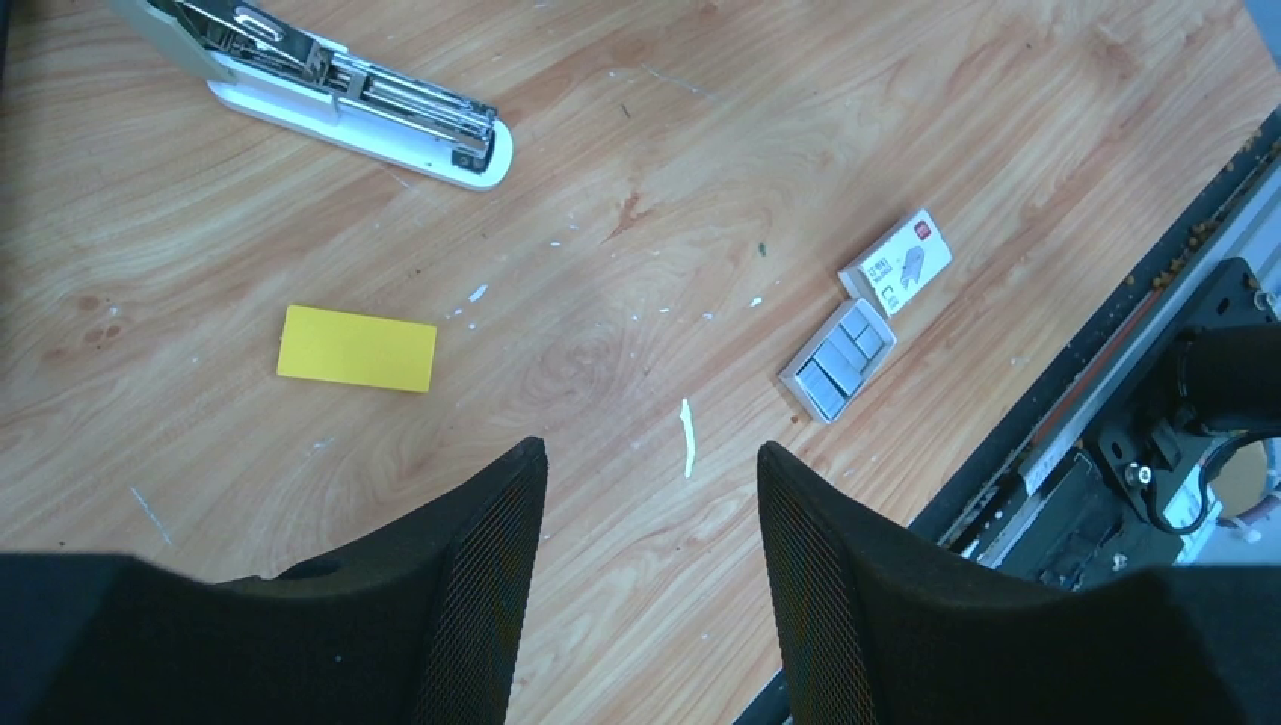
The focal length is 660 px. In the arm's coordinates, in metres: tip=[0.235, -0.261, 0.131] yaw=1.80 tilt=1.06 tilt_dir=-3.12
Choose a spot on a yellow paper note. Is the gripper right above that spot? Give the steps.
Yellow paper note: at (358, 348)
Going straight down, the gripper lands at: (543, 455)
Error right in the image ≈ -0.071 m
Error up in the image ≈ 0.036 m
Image right, in the arm's axes = (cos(yaw), sin(yaw)) = (cos(1.80), sin(1.80)) = (-0.227, 0.974)
Image up, in the arm's axes = (-sin(yaw), cos(yaw)) = (-0.974, -0.227)
Move = error right · image right + error up · image up = -0.071 · (-0.227, 0.974) + 0.036 · (-0.974, -0.227) = (-0.019, -0.077) m
Target = tip + move = (0.235, -0.261) + (-0.019, -0.077) = (0.216, -0.338) m
Length of the move = √((-0.019)² + (-0.077)²) = 0.079 m
Lined up (within 0.02 m)? 0.079 ≥ 0.02, so no
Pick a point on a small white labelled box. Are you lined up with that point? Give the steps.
Small white labelled box: at (898, 262)
Going straight down, the gripper lands at: (543, 455)
Error right in the image ≈ 0.163 m
Error up in the image ≈ 0.097 m
Image right, in the arm's axes = (cos(yaw), sin(yaw)) = (cos(1.80), sin(1.80)) = (-0.227, 0.974)
Image up, in the arm's axes = (-sin(yaw), cos(yaw)) = (-0.974, -0.227)
Move = error right · image right + error up · image up = 0.163 · (-0.227, 0.974) + 0.097 · (-0.974, -0.227) = (-0.131, 0.137) m
Target = tip + move = (0.235, -0.261) + (-0.131, 0.137) = (0.104, -0.124) m
Length of the move = √((-0.131)² + 0.137²) = 0.190 m
Lined up (within 0.02 m)? 0.190 ≥ 0.02, so no
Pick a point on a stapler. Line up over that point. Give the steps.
Stapler: at (363, 106)
Going straight down, the gripper lands at: (543, 455)
Error right in the image ≈ -0.076 m
Error up in the image ≈ 0.118 m
Image right, in the arm's axes = (cos(yaw), sin(yaw)) = (cos(1.80), sin(1.80)) = (-0.227, 0.974)
Image up, in the arm's axes = (-sin(yaw), cos(yaw)) = (-0.974, -0.227)
Move = error right · image right + error up · image up = -0.076 · (-0.227, 0.974) + 0.118 · (-0.974, -0.227) = (-0.098, -0.101) m
Target = tip + move = (0.235, -0.261) + (-0.098, -0.101) = (0.137, -0.362) m
Length of the move = √((-0.098)² + (-0.101)²) = 0.141 m
Lined up before moving (within 0.02 m)? 0.141 ≥ 0.02, so no
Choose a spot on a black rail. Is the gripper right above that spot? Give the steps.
Black rail: at (1108, 327)
Going straight down, the gripper lands at: (543, 455)
Error right in the image ≈ 0.349 m
Error up in the image ≈ 0.088 m
Image right, in the arm's axes = (cos(yaw), sin(yaw)) = (cos(1.80), sin(1.80)) = (-0.227, 0.974)
Image up, in the arm's axes = (-sin(yaw), cos(yaw)) = (-0.974, -0.227)
Move = error right · image right + error up · image up = 0.349 · (-0.227, 0.974) + 0.088 · (-0.974, -0.227) = (-0.165, 0.320) m
Target = tip + move = (0.235, -0.261) + (-0.165, 0.320) = (0.070, 0.059) m
Length of the move = √((-0.165)² + 0.320²) = 0.360 m
Lined up (within 0.02 m)? 0.360 ≥ 0.02, so no
